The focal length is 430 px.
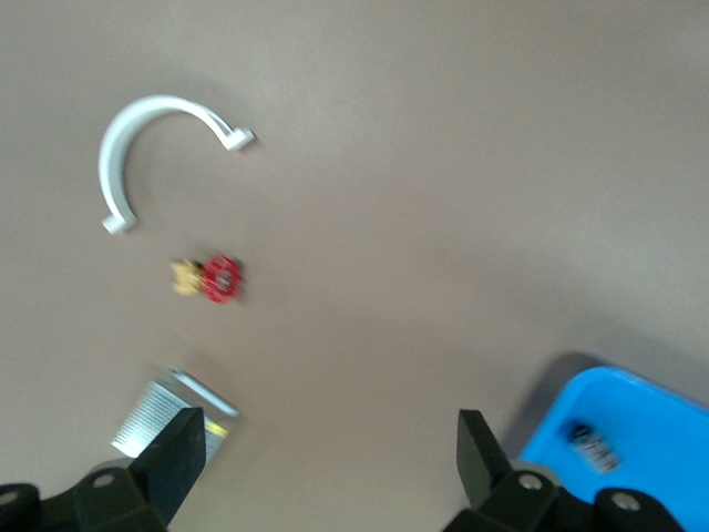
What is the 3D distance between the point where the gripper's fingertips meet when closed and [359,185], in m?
0.334

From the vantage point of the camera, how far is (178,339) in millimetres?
527

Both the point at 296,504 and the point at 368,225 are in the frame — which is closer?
the point at 368,225

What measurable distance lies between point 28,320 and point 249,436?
32.4 centimetres

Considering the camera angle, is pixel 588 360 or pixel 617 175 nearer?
pixel 617 175

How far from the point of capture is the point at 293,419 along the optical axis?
1.730 ft

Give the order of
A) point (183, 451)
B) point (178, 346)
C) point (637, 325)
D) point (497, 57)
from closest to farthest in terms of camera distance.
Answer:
point (183, 451)
point (497, 57)
point (637, 325)
point (178, 346)

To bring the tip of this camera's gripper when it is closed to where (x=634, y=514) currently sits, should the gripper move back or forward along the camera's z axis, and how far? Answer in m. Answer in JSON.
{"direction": "back", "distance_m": 0.073}

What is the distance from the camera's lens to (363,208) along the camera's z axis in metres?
0.465

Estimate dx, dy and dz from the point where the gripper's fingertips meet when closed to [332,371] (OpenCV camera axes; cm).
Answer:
(-1.9, 5.7, 34.4)

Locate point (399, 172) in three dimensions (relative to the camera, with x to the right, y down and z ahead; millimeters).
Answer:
(43, -103, 452)

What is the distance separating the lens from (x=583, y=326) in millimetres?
459

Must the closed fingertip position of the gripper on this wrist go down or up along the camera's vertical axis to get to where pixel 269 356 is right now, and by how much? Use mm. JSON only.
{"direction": "down", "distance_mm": 40}

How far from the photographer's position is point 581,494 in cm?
49.5

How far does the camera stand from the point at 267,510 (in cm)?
55.9

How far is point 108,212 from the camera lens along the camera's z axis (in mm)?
506

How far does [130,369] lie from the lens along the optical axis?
54.5 centimetres

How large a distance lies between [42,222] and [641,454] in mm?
752

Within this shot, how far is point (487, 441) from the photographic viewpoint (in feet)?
0.413

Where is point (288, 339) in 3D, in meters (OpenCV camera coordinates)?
(-0.082, 0.081, 0.507)

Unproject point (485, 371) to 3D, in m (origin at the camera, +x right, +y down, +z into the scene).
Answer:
(0.144, 0.114, 0.483)

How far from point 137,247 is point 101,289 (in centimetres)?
7.7

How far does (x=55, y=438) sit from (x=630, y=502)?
2.307 feet

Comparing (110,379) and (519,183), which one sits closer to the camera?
(519,183)

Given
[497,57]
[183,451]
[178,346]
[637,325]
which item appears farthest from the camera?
[178,346]

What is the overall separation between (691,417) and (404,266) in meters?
0.331

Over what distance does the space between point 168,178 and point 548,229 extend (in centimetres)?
42.1
